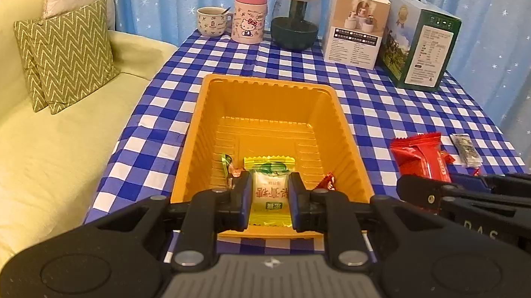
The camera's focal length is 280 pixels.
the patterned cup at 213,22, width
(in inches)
3.5

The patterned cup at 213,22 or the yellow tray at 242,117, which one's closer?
yellow tray

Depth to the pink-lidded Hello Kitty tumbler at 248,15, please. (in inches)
26.8

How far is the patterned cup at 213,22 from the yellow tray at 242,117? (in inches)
13.8

